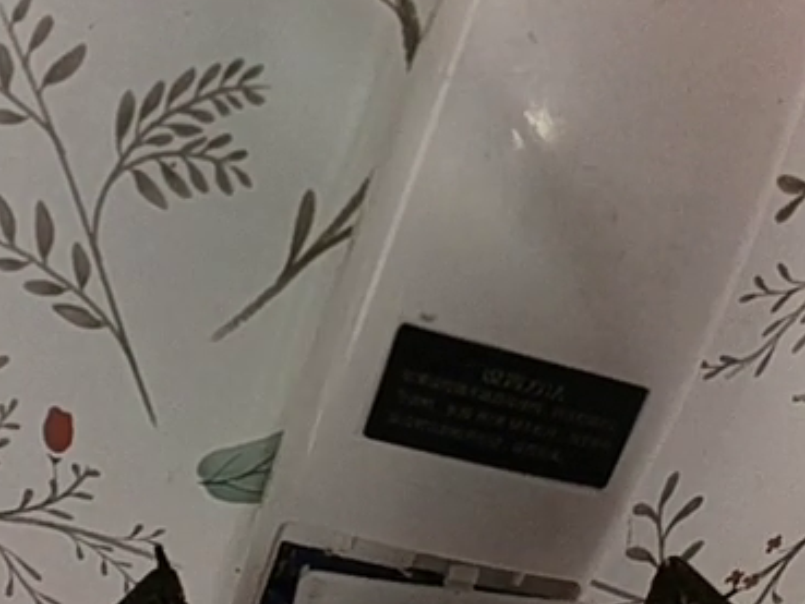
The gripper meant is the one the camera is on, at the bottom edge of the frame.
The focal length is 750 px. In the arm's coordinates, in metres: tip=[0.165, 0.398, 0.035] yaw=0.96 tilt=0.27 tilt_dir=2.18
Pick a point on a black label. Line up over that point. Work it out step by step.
Black label: at (459, 400)
Spot straight below the gripper: (410, 565)
Offset right in the image: about 0.006 m
Offset up in the image: about 0.028 m
Image right, in the arm's axes = (cos(yaw), sin(yaw)) = (cos(0.96), sin(0.96)) = (0.574, 0.819)
Image up, in the arm's axes = (-sin(yaw), cos(yaw)) = (-0.819, 0.574)
Move = offset right * image right + offset up * image up = 0.006 * (0.574, 0.819) + 0.028 * (-0.819, 0.574) = (-0.019, 0.021) m
Target = tip + move = (0.165, 0.398) + (-0.019, 0.021) = (0.146, 0.419) m
Distance to move = sqrt((-0.019)^2 + 0.021^2) = 0.028 m
Lined up before the move (within 0.02 m)? 0.028 >= 0.02, so no
